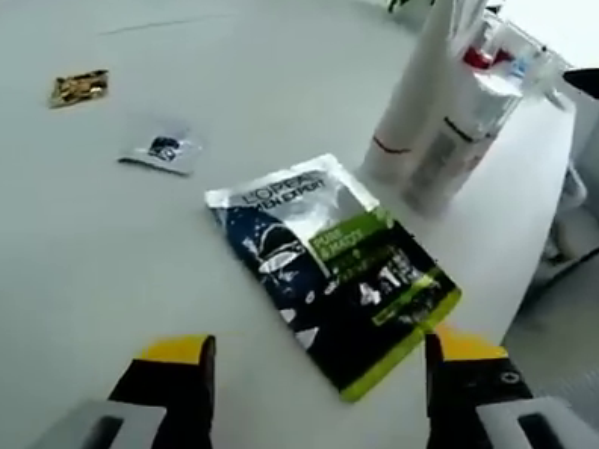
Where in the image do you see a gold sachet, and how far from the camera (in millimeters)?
(79,88), 256 millimeters

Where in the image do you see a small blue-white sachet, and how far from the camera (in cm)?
(164, 148), 23.5 cm

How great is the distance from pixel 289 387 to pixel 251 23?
20.68 inches

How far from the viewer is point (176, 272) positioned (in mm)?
179

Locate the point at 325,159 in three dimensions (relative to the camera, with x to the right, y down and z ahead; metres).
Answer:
(0.023, -0.056, 0.271)

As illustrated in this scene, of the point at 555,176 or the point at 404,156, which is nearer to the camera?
the point at 404,156

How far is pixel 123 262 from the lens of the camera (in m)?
0.17

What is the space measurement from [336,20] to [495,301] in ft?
2.11

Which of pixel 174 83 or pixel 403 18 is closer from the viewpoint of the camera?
pixel 174 83

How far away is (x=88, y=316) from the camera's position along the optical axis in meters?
0.15

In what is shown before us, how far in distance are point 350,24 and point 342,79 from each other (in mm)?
318

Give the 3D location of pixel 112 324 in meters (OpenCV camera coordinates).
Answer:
(-0.102, 0.057, 0.149)

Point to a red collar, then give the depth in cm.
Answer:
[478, 59], 20.3 cm

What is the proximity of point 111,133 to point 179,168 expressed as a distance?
0.08 meters

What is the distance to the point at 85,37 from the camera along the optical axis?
0.33 metres

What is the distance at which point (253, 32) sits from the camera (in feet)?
1.41

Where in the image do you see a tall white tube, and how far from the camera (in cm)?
(433, 53), 18.1 cm

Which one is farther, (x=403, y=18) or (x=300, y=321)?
(x=403, y=18)

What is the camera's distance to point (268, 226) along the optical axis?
212 mm

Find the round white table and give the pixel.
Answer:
(12, 250)

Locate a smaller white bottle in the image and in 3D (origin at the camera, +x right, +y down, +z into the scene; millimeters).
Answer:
(451,151), at (111, -52, 212)

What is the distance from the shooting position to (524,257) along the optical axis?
0.851ft

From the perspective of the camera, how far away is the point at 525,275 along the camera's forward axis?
0.24 m
